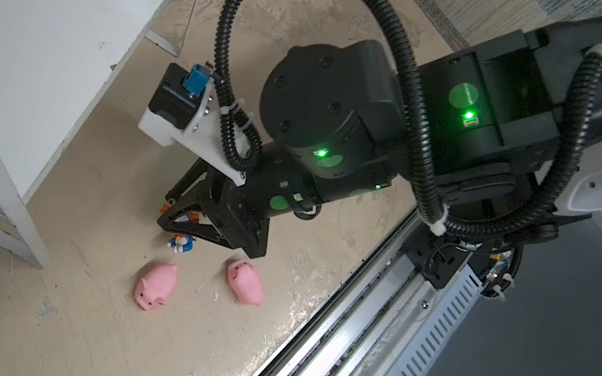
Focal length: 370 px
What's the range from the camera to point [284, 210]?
30.1 cm
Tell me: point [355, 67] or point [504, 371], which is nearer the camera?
point [355, 67]
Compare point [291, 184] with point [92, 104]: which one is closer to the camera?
point [92, 104]
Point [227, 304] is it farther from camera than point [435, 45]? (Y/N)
N
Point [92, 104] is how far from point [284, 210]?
16.0 cm
